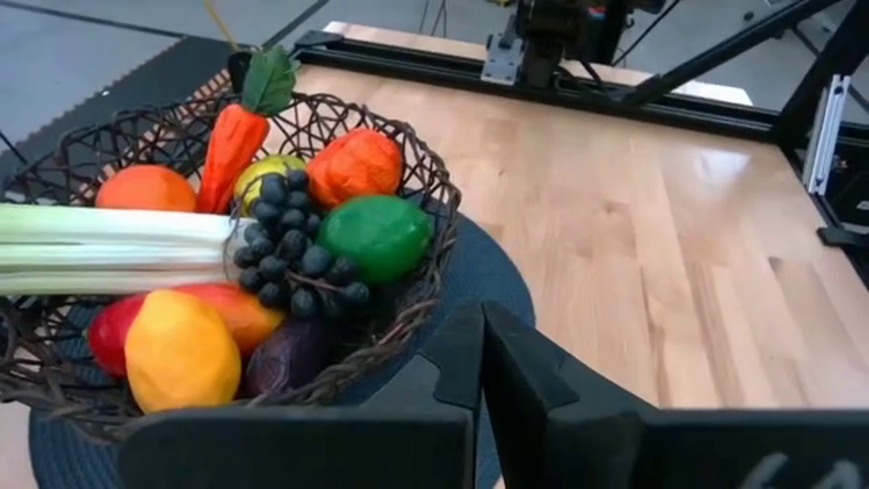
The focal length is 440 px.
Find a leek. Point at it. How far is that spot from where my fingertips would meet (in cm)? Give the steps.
Where the fingertips would meet: pixel (479, 325), depth ≈ 11.0 cm
Leek: pixel (110, 250), depth ≈ 26.9 cm
Forward = object depth - fingertip depth = 26.9 - 11.0 = 15.9 cm
Right of the fingertips ≈ -21.3 cm
Down from the fingertips ≈ -1.8 cm
Distance = √(forward² + right² + down²) = √(15.9² + (-21.3)² + (-1.8)²) = 26.6 cm
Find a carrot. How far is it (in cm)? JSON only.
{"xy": [234, 136], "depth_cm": 37.3}
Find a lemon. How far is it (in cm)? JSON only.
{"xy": [182, 349], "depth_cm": 22.7}
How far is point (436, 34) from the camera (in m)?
2.870
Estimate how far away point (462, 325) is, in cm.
9.0
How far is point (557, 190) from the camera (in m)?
0.515
